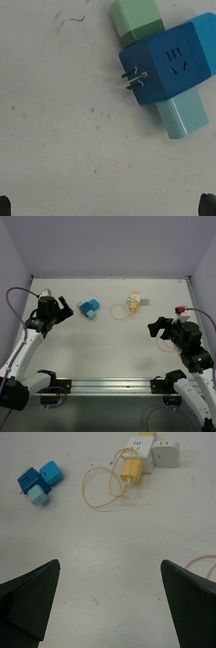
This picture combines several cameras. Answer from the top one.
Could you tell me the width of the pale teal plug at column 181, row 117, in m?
Approx. 0.043 m.

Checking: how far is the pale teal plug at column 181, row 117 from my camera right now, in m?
Approx. 0.316 m.

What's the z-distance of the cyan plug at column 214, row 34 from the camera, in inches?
Approx. 13.6 in.

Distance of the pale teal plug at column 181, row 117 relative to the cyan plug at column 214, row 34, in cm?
Approx. 10.6 cm.

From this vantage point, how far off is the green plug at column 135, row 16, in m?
Approx. 0.307 m.

